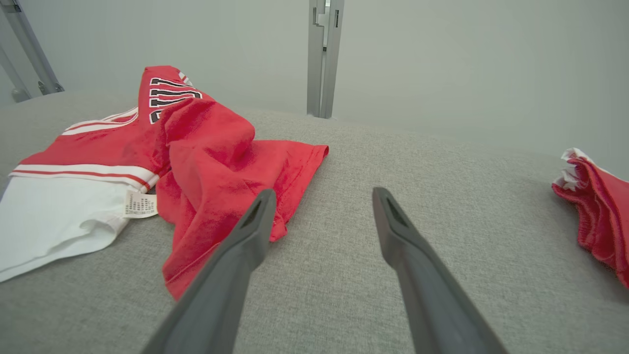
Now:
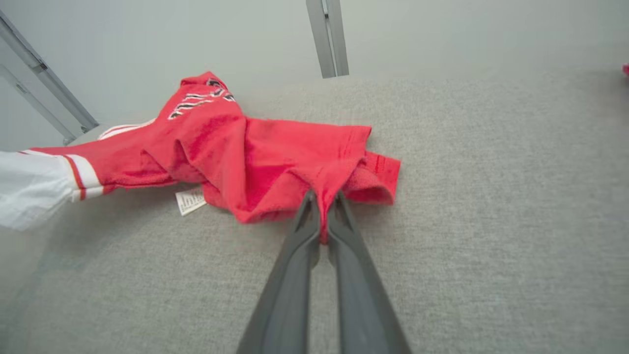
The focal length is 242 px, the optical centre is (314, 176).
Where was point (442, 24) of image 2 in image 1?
[420, 96]
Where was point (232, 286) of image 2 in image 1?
[158, 319]
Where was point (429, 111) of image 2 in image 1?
[390, 180]
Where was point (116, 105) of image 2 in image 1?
[85, 72]
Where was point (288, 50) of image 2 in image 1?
[280, 75]
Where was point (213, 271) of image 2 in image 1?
[142, 298]
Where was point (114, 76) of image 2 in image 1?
[93, 43]
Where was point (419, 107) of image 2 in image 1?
[382, 174]
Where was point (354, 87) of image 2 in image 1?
[331, 136]
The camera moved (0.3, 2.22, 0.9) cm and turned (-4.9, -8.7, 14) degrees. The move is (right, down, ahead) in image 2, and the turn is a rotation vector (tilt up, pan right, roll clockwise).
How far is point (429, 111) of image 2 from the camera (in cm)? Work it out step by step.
In image 1: (390, 180)
Lens distortion: small
With the camera's turn undone = (390, 180) rotated by (4.9, 8.7, -14) degrees = (429, 135)
Disparity in y = 135 - 111 = 24 px
Pixels from centre = 135 - 176 = -41 px
Depth = (focal length · move down - pixels from centre · move ahead) / disparity = (242 · 2.22 - (-41) · 0.9) / 24 = (537.24 - (-36.9)) / 24 = 574.14 / 24 = 23.9 cm
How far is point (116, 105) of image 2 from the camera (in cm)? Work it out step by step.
In image 1: (85, 72)
Lens distortion: too large to triangulate
Depth by eye ≈ 89.4 cm
